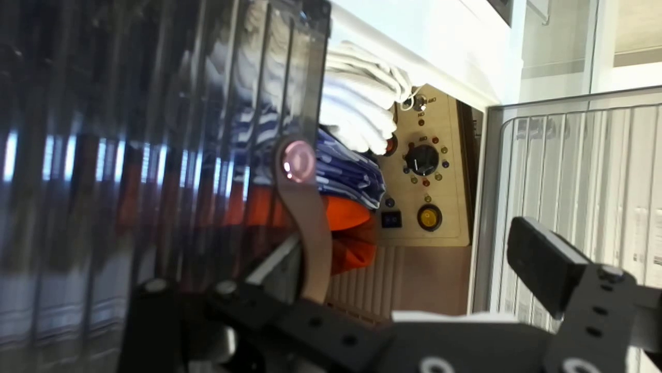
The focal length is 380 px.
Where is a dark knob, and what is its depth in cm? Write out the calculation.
Position in the image: (421, 158)
Opposite edges: (407, 165), (438, 155)
Size in the image = √((438 - 407)² + (165 - 155)²) = 33 px
Actual size ≈ 2.9 cm
Distance = focal length · actual size / size in the image = 380 · 2.9 / 33 = 33.4 cm
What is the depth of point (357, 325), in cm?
8.5
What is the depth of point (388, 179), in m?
0.36
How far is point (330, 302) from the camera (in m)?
0.09
